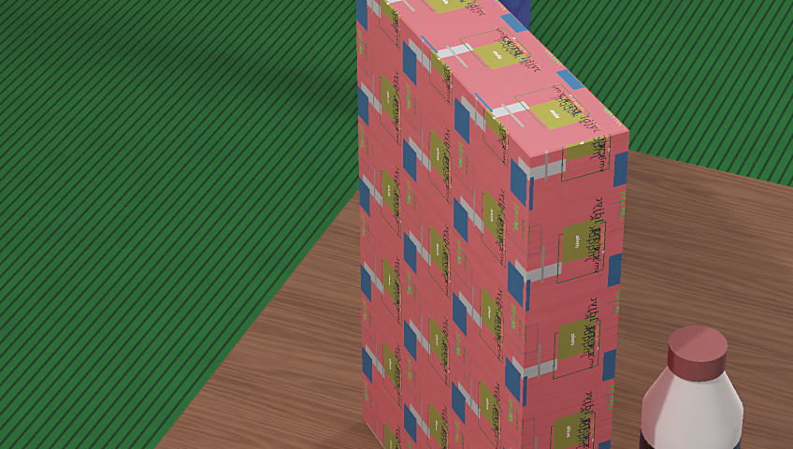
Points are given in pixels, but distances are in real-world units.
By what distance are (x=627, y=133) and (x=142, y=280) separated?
6.156 ft

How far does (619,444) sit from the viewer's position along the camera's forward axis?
1385mm

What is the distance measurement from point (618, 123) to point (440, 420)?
0.792ft

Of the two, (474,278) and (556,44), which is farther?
(556,44)

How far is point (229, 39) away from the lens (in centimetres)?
339.5

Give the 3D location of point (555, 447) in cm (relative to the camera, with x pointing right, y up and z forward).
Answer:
(7.9, -11.0, 120.2)

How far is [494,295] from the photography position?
117.3 centimetres

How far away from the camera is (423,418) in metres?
1.310

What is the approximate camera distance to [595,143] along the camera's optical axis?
3.623ft

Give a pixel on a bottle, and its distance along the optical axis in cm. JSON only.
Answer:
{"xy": [692, 397], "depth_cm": 123.7}

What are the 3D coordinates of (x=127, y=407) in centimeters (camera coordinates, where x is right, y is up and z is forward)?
(-30.4, -20.6, 274.1)

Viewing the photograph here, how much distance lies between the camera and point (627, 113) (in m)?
3.234

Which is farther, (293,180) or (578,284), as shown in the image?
(293,180)

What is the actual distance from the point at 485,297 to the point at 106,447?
1559mm

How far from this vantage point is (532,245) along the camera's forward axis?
1.121m

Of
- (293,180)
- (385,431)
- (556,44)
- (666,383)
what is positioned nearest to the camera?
(666,383)

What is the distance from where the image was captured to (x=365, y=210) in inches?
51.58

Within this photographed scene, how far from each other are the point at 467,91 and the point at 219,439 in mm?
340
